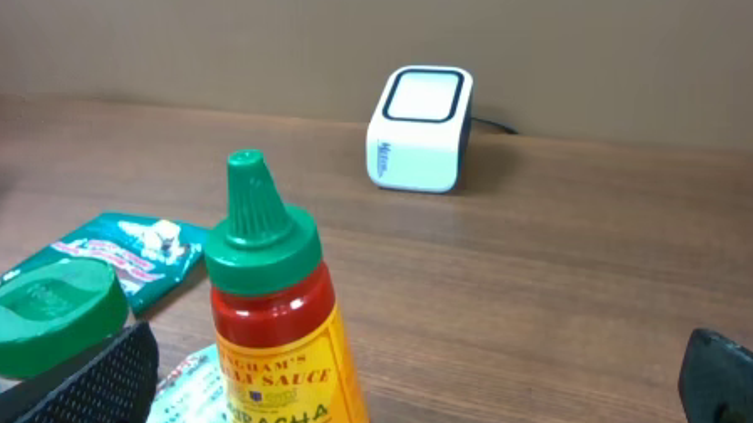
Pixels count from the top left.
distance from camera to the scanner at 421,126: 51.5 centimeters
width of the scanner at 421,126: 9.5 centimeters
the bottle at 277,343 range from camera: 18.9 centimeters
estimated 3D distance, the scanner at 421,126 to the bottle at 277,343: 34.3 centimeters
